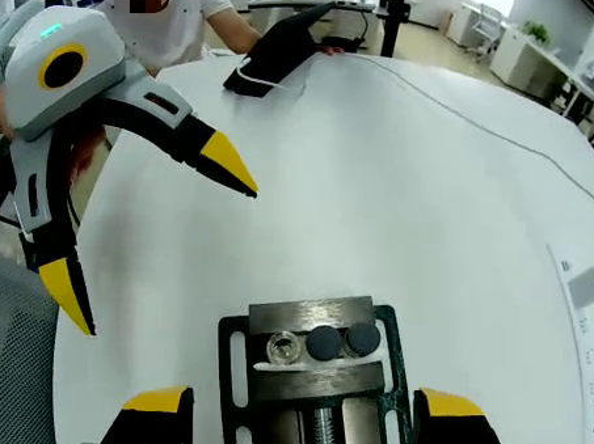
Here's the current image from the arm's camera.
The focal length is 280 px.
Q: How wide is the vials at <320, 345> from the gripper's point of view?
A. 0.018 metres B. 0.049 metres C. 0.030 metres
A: A
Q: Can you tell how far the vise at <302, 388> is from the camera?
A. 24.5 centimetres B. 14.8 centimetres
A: B
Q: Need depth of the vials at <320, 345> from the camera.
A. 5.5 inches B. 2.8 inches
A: A
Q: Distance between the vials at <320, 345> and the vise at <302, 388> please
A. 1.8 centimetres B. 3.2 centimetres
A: B
